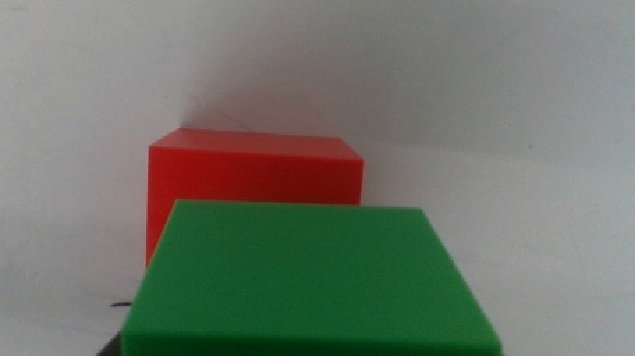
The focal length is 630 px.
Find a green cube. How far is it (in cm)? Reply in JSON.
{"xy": [312, 345], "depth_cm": 9.0}
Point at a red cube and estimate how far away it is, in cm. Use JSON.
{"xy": [208, 164], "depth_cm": 15.7}
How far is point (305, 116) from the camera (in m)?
0.197
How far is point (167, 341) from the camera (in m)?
0.089
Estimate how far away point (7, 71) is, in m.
0.192
